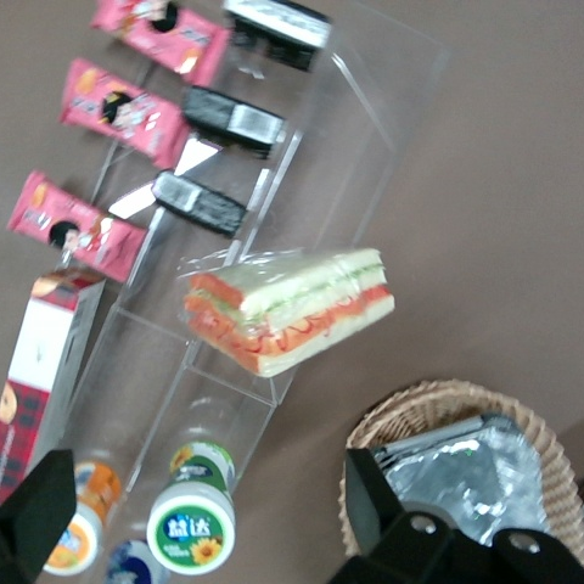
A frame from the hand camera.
What lateral correction lines the TCP up with the sandwich at (x=287, y=310)? (Unit: metres)
For the sandwich at (x=287, y=310): 0.033 meters right.
Locate a cookie box and estimate the distance from the camera (metres).
(x=32, y=389), 0.404 meters
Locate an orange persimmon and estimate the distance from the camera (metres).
I can't tell, because I don't see any orange persimmon.
